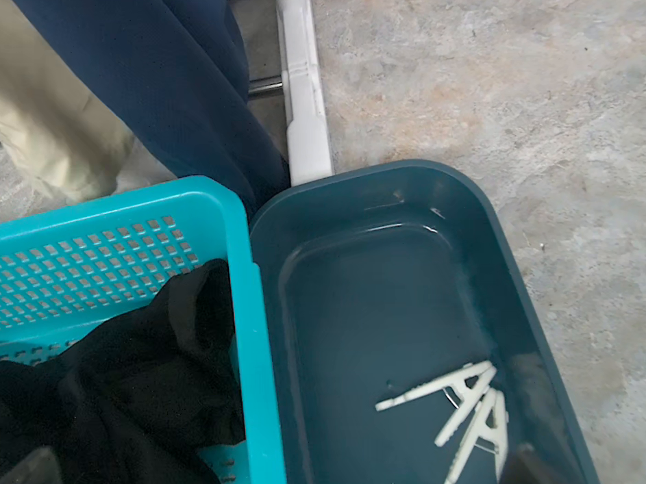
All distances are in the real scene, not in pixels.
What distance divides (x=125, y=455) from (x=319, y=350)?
5.59 inches

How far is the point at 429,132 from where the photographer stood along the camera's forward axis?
15.43 inches

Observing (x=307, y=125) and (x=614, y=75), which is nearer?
(x=307, y=125)

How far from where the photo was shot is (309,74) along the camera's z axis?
1.249ft

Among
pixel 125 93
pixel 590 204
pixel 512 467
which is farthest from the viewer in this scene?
pixel 590 204

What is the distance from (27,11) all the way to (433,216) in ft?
0.911

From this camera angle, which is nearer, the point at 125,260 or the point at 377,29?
the point at 125,260

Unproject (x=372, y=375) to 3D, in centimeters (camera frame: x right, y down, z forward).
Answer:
(3.2, 8.5, 32.8)

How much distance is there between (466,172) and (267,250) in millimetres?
171

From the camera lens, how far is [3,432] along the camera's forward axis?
216 millimetres

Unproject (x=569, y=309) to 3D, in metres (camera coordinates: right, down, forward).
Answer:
(0.167, 0.042, 0.332)

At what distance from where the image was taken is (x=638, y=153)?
36.5cm

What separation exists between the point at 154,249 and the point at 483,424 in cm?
24.2

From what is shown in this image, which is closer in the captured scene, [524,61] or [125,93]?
[125,93]

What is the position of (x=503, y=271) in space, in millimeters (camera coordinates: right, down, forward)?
(107, 16, 288)

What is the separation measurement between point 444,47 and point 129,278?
0.330m

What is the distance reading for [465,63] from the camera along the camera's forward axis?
16.24 inches

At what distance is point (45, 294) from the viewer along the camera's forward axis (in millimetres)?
336

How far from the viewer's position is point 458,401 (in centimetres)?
31.5

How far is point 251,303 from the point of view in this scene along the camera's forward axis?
0.836ft

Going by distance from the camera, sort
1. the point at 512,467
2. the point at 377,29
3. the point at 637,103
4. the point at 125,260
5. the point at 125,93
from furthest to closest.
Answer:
the point at 377,29 > the point at 637,103 > the point at 125,260 > the point at 125,93 > the point at 512,467

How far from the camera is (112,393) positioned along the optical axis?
26.0 cm

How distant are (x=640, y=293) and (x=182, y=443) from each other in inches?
12.39
